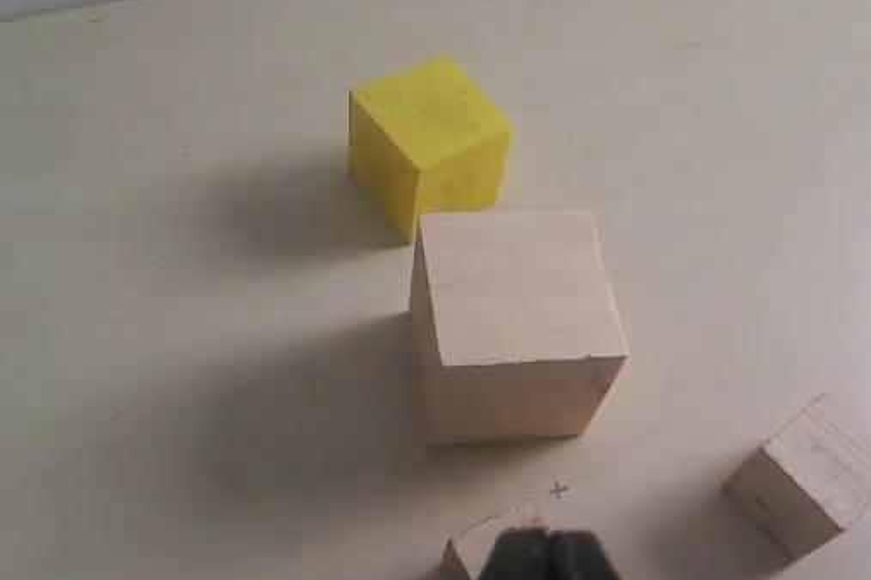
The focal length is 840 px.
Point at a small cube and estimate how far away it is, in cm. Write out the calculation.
Location: (808, 484)
Edges: (763, 528), (862, 429)
Size in the image = √((862 - 763)² + (528 - 429)²) = 140 px
True size ≈ 6.7 cm
Depth = focal length · true size / size in the image = 840 · 6.7 / 140 = 40.2 cm
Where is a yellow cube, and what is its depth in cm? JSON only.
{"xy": [430, 141], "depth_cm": 42.4}
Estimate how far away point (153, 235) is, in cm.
43.2
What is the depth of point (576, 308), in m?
0.36
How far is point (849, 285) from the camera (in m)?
0.51
